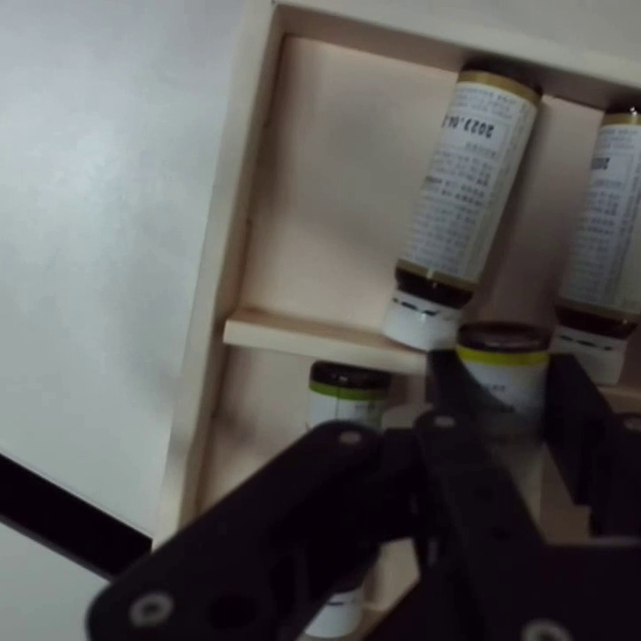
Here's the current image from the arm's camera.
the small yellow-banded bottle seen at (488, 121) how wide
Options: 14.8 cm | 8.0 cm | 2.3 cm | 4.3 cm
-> 2.3 cm
